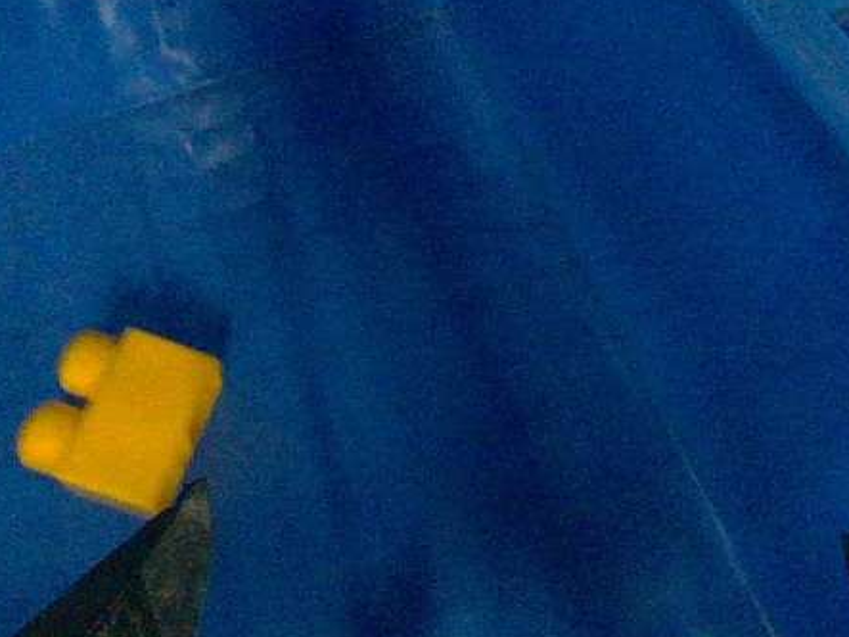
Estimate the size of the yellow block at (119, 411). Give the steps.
True size ~ 6.2 cm
Edges: (84, 495), (152, 334)
Apparent size = sqrt((152 - 84)**2 + (495 - 334)**2) = 175 px
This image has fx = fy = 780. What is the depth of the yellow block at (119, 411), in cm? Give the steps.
Depth = focal length * true size / apparent size = 780 * 6.2 / 175 = 27.6 cm
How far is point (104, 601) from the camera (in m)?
0.08
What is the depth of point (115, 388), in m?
0.27
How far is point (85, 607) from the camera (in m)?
0.08
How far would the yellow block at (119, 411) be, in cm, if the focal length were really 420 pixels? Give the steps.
Depth = focal length * true size / apparent size = 420 * 6.2 / 175 = 14.9 cm
